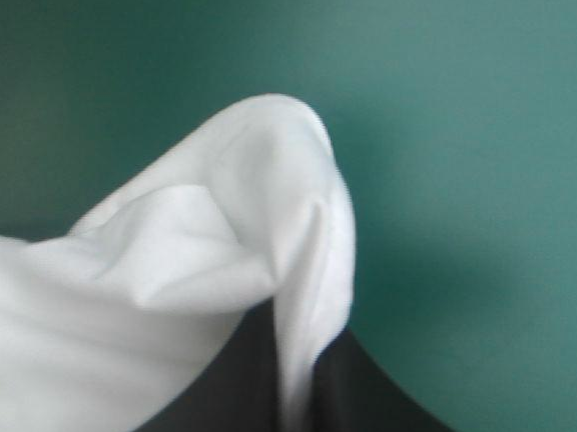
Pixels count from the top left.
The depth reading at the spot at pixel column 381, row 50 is 137mm.
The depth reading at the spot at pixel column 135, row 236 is 135mm.
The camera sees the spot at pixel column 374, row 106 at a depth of 139mm.
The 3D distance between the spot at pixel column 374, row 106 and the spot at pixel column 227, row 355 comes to 83mm.
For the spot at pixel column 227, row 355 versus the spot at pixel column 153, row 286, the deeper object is the spot at pixel column 153, row 286.
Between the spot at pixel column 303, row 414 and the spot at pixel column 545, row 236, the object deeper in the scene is the spot at pixel column 545, row 236.
